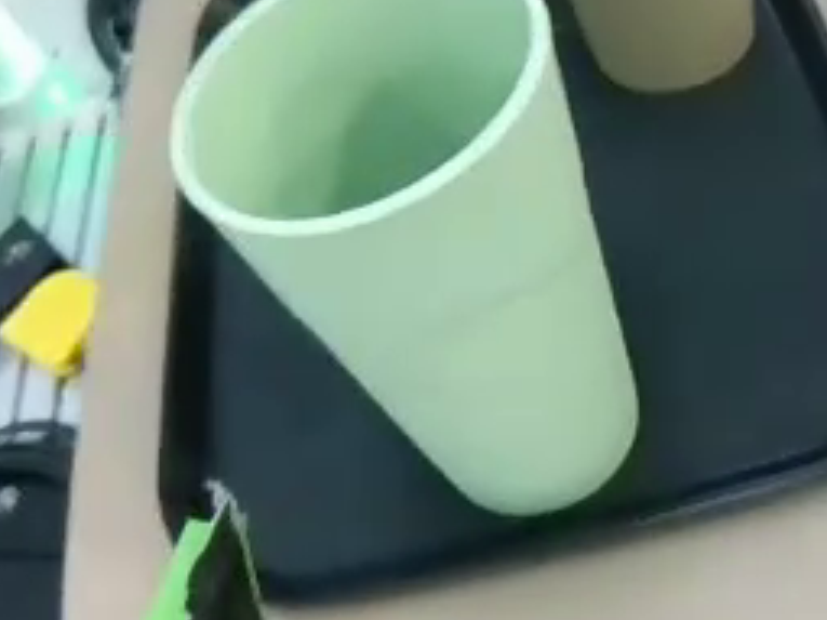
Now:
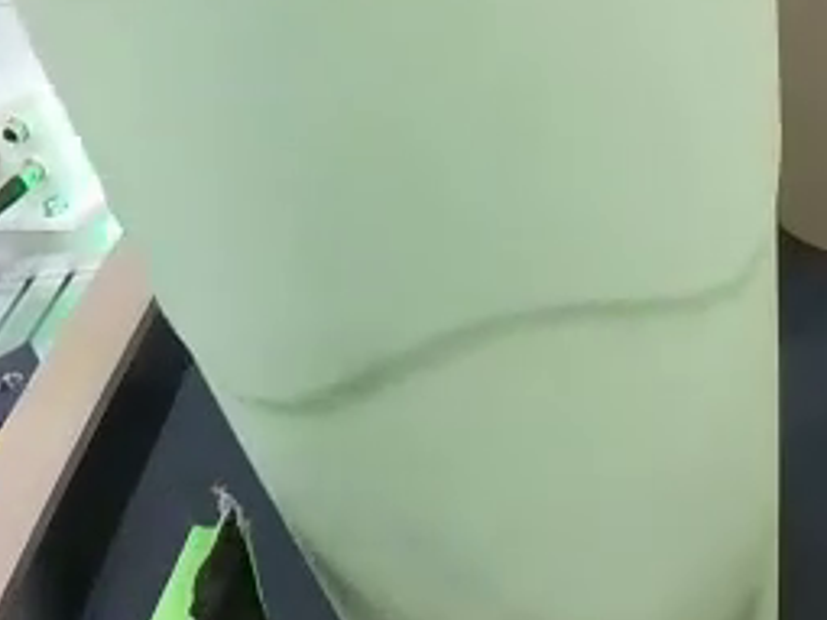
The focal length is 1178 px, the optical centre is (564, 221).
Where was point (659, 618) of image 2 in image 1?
[562, 405]
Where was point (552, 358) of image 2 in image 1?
[491, 324]
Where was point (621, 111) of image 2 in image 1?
[503, 236]
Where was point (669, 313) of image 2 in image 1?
[538, 290]
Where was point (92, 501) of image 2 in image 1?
[186, 373]
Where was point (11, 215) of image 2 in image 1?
out of view
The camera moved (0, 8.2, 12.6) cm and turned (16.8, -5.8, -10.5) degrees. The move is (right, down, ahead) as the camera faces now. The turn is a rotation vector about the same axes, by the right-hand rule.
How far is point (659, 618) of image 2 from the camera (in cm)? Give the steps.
In image 1: (562, 405)
Lens distortion: too large to triangulate
Estimated depth ≈ 14.7 cm
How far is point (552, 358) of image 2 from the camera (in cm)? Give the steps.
In image 1: (491, 324)
Lens distortion: small
Without the rotation = (491, 324) rotated by (-16.8, 5.8, 10.5) degrees = (558, 684)
Disparity in y = 684 - 358 = 326 px
Pixels from centre = 684 - 221 = 463 px
Depth = (focal length * move down - pixels from centre * move ahead) / disparity = (1178 * 8.2 - 463 * 12.6) / 326 = (9659.6 - 5833.8) / 326 = 3825.8 / 326 = 11.7 cm
